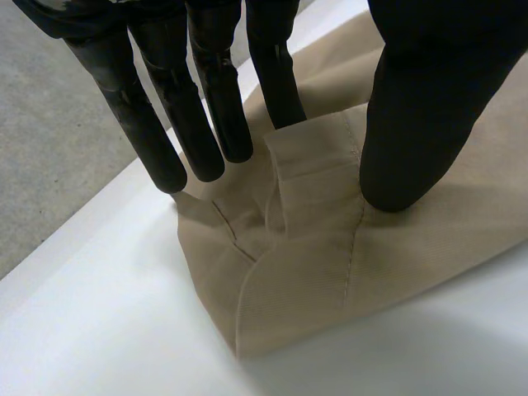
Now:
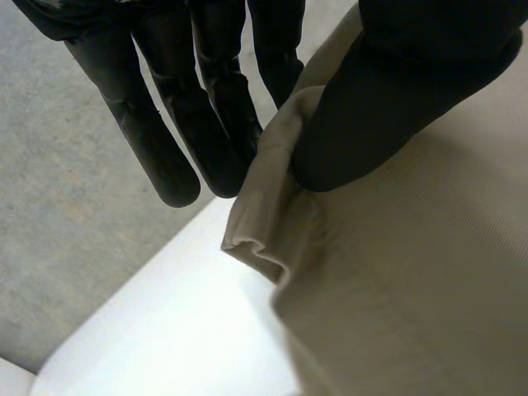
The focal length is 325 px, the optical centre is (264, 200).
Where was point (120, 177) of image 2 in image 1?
out of view
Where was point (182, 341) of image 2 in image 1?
[28, 381]
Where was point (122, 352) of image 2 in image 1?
out of view
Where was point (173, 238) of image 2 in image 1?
[39, 245]
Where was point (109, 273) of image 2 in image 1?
out of view
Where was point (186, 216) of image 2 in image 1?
[57, 216]
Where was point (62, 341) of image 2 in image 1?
out of view
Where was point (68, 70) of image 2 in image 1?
out of view
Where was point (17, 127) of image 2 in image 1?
out of view
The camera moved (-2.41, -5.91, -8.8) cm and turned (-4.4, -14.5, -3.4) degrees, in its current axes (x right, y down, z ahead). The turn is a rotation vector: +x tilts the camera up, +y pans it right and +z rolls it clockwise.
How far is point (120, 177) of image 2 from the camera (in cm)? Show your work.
Same point in image 1: out of view, so can't triangulate
Depth by eye: about 55.2 cm
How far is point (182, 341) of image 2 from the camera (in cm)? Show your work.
Same point in image 1: (28, 381)
Lens distortion: small
Without the rotation = (28, 381) rotated by (4.4, 14.5, 3.4) degrees = (134, 319)
Shift in x = 134 - 182 = -48 px
Pixels from centre = 134 - 264 = -130 px
Depth = (focal length * move right - pixels from centre * move ahead) / shift = (325 * (-2.41) - (-130) * (-8.8)) / (-48) = (-783.25 - 1144) / (-48) = -1927.25 / (-48) = 40.2 cm
